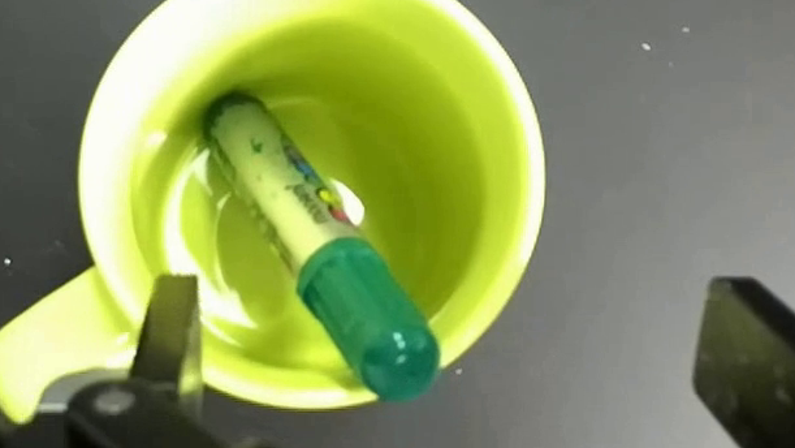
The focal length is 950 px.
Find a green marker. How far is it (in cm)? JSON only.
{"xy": [351, 292], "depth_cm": 17.0}
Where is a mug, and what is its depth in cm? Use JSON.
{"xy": [322, 31], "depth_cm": 20.9}
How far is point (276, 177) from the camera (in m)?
0.211
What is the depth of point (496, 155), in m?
0.190
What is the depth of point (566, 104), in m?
0.278
